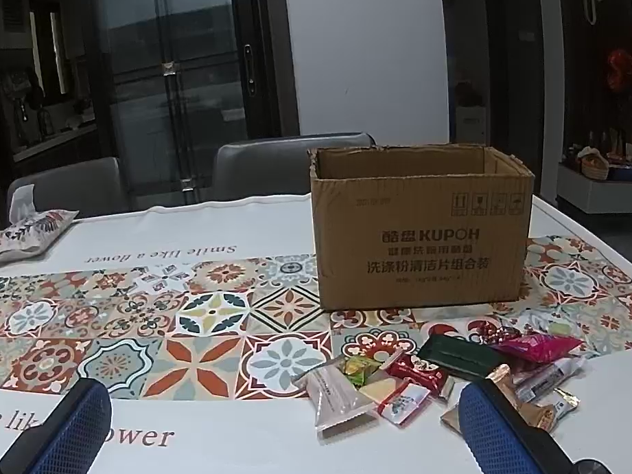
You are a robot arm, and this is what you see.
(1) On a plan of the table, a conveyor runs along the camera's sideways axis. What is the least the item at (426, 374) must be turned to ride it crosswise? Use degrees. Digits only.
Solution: 46
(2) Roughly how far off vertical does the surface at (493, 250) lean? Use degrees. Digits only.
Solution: 1
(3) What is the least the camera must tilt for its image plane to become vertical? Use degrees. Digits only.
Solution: 24
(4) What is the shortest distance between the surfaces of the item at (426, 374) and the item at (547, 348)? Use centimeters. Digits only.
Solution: 5.4
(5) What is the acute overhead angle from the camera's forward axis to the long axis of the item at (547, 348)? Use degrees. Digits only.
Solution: 74
